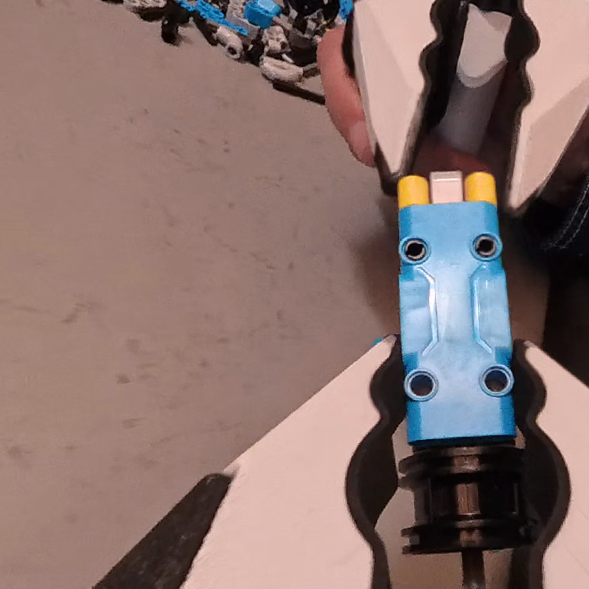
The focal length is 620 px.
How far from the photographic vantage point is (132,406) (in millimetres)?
208

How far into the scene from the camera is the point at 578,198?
314 millimetres

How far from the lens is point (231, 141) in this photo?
13.17 inches

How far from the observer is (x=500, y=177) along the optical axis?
0.833 ft
